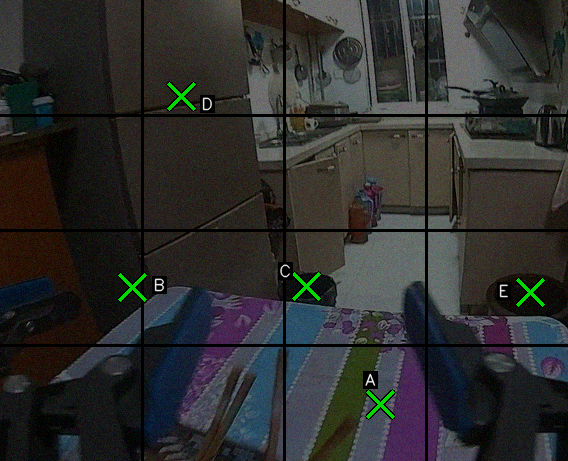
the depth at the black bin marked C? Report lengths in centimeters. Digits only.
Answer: 172
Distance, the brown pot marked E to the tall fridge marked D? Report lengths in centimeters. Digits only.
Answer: 153
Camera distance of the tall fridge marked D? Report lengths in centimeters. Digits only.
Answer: 92
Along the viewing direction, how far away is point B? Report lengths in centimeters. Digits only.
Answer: 96
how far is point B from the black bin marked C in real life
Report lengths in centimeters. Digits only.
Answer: 93
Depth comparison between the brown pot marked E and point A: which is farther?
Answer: brown pot marked E
